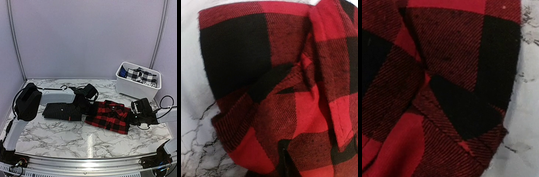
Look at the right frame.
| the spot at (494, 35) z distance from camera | 8.9 centimetres |
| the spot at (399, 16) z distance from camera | 8.3 centimetres |
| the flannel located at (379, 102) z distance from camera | 8.1 centimetres |
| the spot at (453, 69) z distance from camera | 9.3 centimetres |
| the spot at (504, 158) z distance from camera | 9.5 centimetres |
